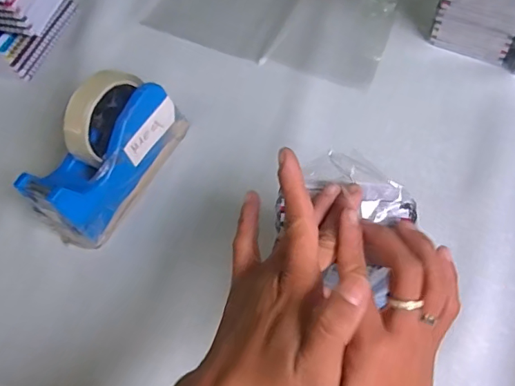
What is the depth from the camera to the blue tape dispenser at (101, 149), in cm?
44.8
